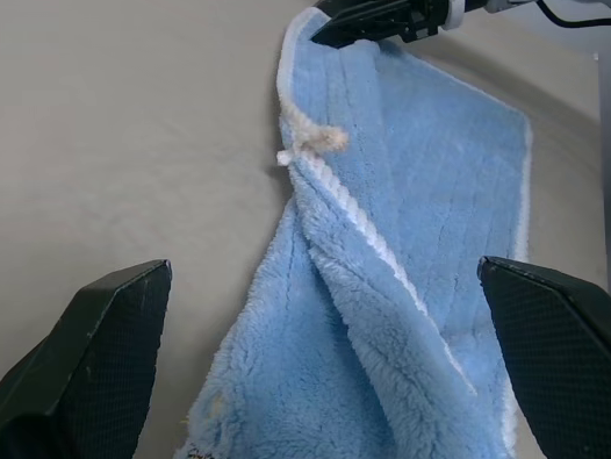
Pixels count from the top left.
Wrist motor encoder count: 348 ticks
How much distance separates the camera from the cloth at 374,399? -> 0.142 m
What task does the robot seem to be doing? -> It seems to be folding or spreading out a cloth.
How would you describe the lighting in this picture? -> The lighting is soft and rather dim, with only faint shadows.
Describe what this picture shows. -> A fluffy light blue cloth with white edging lies partly folded on a plain greyish surface, with black gripper fingers at the lower corners and another dark gripper at the top.
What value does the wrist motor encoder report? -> 348 ticks
